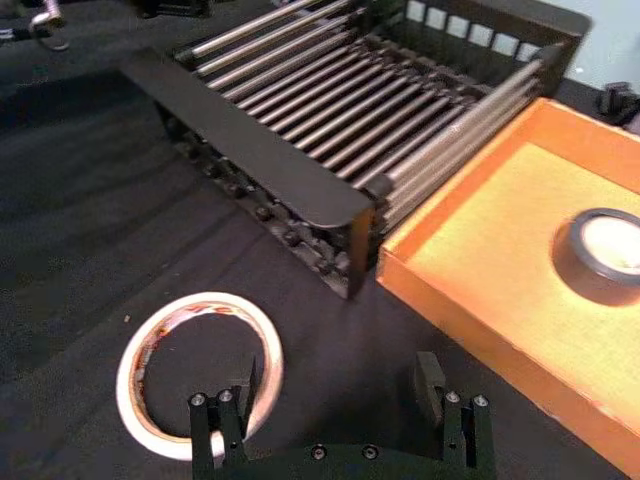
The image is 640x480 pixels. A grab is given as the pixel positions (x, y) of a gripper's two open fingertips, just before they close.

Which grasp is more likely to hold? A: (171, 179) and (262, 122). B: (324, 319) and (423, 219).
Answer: A

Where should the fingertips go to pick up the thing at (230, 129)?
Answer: [[176, 191], [274, 127]]

